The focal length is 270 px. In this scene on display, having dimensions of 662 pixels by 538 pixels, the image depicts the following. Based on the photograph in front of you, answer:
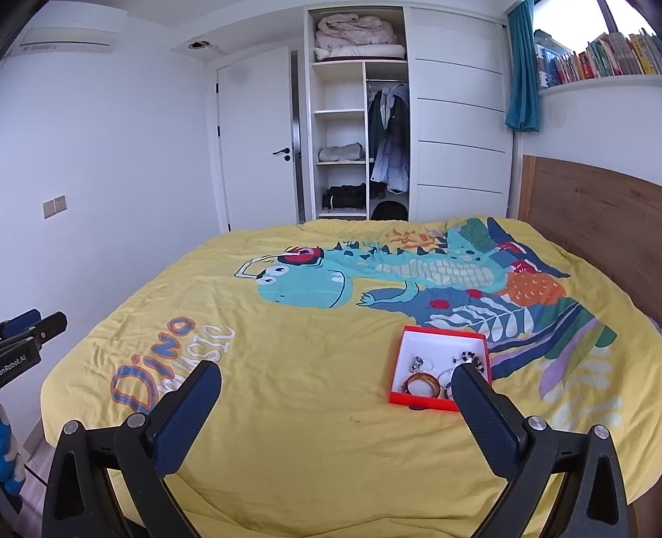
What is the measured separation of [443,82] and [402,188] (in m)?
0.82

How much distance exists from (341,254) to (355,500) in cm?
91.3

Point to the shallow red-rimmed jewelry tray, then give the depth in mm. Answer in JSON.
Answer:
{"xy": [439, 337], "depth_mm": 600}

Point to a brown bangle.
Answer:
(423, 385)

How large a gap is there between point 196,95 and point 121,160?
1.10 m

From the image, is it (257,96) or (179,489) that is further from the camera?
(257,96)

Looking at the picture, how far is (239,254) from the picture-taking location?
1.23 metres

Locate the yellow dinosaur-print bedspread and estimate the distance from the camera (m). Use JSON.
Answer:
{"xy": [312, 425], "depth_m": 0.430}

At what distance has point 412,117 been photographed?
1.50 metres

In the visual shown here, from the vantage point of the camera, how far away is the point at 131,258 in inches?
61.94

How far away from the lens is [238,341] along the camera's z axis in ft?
2.16

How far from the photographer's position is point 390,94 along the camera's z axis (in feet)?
5.08

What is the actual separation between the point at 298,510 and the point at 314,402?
22.4 centimetres

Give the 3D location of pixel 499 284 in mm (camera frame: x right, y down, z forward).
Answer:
(586, 45, 812)

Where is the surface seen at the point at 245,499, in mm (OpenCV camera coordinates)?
(-136, 351, 289)

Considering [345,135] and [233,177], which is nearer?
[345,135]

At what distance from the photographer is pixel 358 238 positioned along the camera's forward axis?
1.27m

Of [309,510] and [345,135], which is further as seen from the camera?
[345,135]

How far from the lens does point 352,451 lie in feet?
1.23

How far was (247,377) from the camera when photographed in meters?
0.55
